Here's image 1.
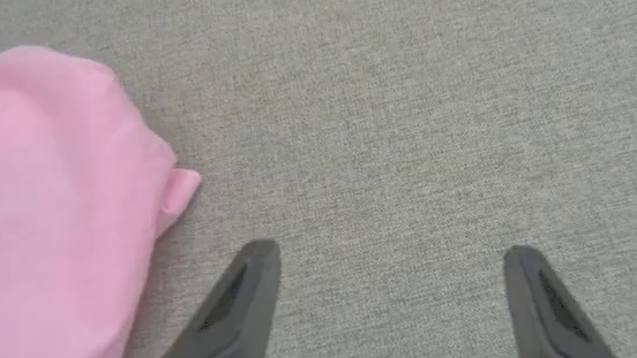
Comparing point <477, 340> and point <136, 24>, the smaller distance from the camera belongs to point <477, 340>.
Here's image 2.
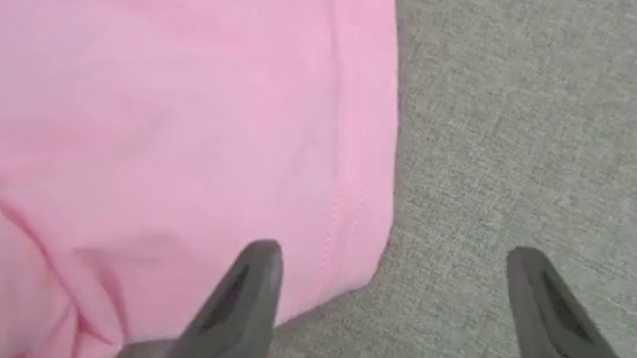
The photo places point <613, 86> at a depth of 16.0 cm.
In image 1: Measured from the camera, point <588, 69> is 18.1 cm away.
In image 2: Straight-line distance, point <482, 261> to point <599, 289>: 3.1 cm.
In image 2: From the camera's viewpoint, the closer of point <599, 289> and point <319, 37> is point <599, 289>.
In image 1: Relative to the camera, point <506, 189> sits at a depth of 17.0 cm.
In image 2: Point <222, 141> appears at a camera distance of 15.1 cm.
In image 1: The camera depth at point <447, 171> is 17.7 cm.
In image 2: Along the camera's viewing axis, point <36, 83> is 15.6 cm out.
